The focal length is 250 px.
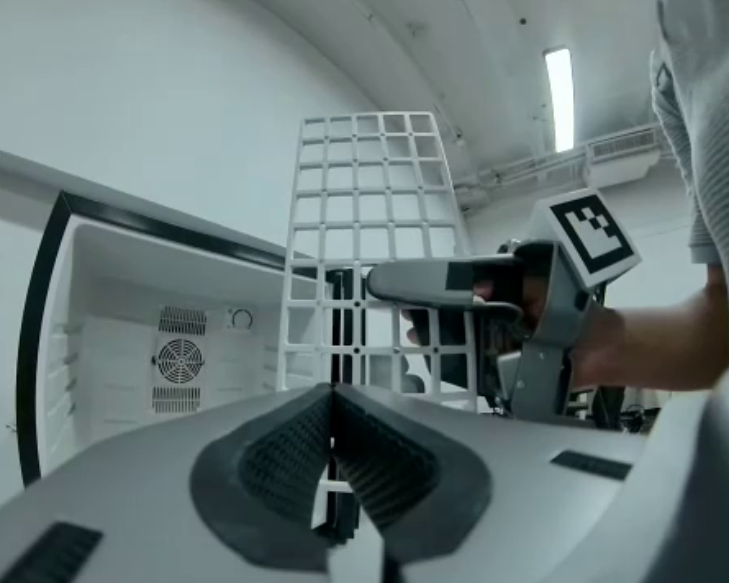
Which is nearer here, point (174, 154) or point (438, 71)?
point (174, 154)

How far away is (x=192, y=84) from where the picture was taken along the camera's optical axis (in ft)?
2.130

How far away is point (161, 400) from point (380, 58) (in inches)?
93.89

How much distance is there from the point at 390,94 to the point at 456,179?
5.016 feet

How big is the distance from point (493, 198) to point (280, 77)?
350.3cm

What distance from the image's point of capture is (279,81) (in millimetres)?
1024

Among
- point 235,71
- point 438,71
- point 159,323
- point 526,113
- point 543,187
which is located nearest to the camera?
point 159,323

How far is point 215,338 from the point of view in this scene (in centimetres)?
43.4

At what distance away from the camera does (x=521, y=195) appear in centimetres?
334.5

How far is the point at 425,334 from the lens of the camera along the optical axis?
17.8cm

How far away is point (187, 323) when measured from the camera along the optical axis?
0.390 m

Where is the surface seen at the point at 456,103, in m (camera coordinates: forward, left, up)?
(2.061, -0.998, 1.860)

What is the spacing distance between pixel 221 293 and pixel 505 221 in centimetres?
400.6

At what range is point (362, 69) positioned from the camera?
1.559 m

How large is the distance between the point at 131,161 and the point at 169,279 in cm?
61.7

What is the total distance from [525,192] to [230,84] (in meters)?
3.996

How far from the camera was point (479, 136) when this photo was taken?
97.84 inches

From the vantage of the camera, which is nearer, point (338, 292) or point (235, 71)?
point (338, 292)

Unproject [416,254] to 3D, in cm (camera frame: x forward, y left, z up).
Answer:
(201.6, -43.4, 29.7)

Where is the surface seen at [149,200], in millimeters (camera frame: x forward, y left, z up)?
(568, 672, 276)

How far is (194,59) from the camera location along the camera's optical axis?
635 mm

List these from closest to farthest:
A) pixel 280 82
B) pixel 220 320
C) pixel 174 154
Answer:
pixel 220 320, pixel 174 154, pixel 280 82
